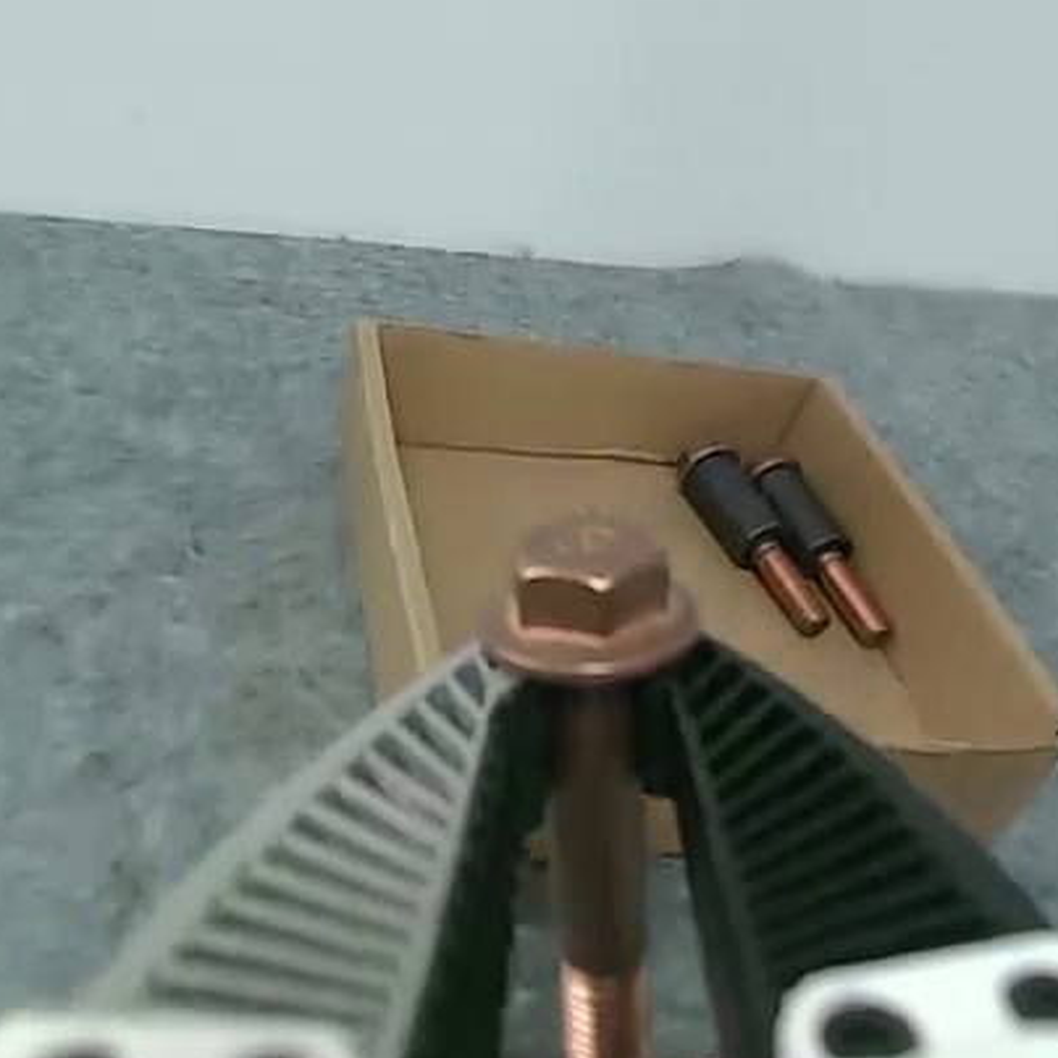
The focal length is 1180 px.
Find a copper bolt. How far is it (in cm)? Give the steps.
Pixel: (799, 605)
Edges: (759, 549), (821, 631)
Size in pixels = sqrt((821 - 759)**2 + (631 - 549)**2) = 103 px
Actual size ~ 3.4 cm
Depth = focal length * actual size / size in pixels = 1180 * 3.4 / 103 = 39.0 cm
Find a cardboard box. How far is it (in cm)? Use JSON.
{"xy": [479, 437], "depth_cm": 41.5}
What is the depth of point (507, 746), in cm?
11.2
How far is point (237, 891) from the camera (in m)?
0.089
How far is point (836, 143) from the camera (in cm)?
61.8
